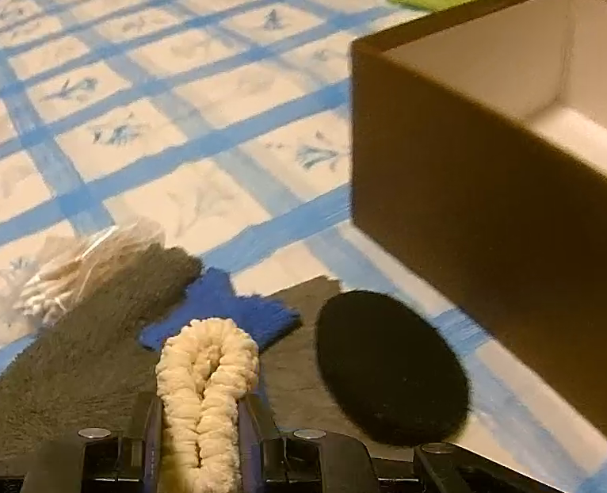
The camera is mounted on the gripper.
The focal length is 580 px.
Looking at this photo, what's the depth of the spot at pixel column 208, row 218?

37 cm

What's the camera's distance to the spot at pixel column 67, row 36?

63 cm

I'd like the distance from the camera to the spot at pixel column 181, row 74.

52 cm

